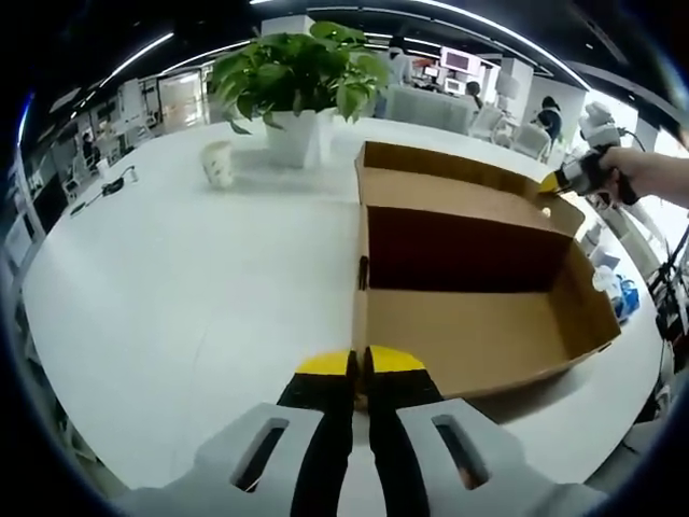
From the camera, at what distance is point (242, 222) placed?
0.313 meters

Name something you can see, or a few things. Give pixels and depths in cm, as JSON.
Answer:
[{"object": "potted plant", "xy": [296, 65], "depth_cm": 28.0}, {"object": "hinged lid", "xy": [452, 185], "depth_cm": 29.1}, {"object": "white table", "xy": [183, 312], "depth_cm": 19.7}, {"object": "paper cup", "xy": [218, 164], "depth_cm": 34.7}, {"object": "brown cardboard shoe box", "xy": [484, 334], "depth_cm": 20.2}]

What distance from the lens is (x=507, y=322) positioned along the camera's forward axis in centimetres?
21.2

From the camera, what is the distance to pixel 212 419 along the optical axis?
12.7cm

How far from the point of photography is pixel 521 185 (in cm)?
30.5

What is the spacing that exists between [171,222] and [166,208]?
0.070 metres

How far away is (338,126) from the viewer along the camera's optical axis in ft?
2.364

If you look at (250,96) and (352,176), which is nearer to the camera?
(250,96)

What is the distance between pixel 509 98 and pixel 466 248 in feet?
13.104

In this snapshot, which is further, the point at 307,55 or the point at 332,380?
the point at 307,55

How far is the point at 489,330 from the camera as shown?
0.206m

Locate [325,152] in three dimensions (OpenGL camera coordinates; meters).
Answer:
(-0.065, 0.218, -0.479)

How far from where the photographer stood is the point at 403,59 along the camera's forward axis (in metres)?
1.828

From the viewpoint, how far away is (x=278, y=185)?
392mm

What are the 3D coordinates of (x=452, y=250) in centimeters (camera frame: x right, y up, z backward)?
(10.1, -0.1, -21.9)

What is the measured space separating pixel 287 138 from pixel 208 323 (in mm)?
361

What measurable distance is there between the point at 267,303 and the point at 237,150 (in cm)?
51.9

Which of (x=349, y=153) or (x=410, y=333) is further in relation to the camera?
(x=349, y=153)
